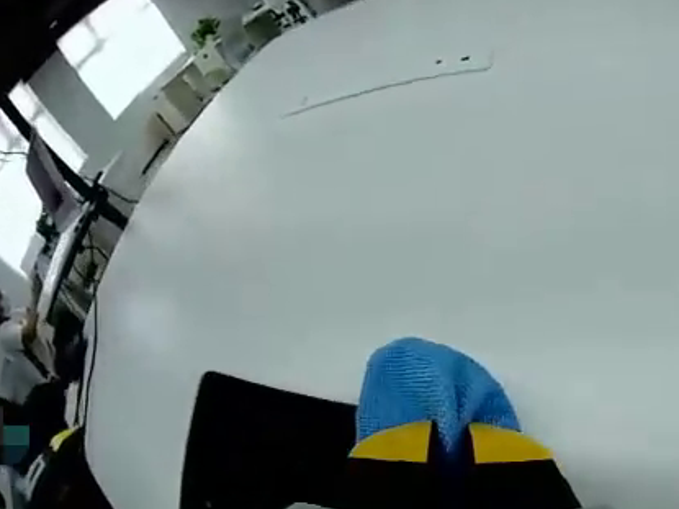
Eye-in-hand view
Which lies at a shorter distance from the camera: the cloth at (427, 390) or the surface at (200, 23)?
Looking at the cloth at (427, 390) and the surface at (200, 23), what sits nearer the lens is the cloth at (427, 390).
What's the depth of the surface at (247, 336) in this frame?
The distance between the lens and the surface at (247, 336) is 26.5 centimeters.
Say the depth of the surface at (308, 241).
The surface at (308, 241) lies at roughly 28.5 centimeters from the camera.
The surface at (272, 90) is how far from the camera?
In camera coordinates, the surface at (272, 90) has a depth of 57.7 centimeters.
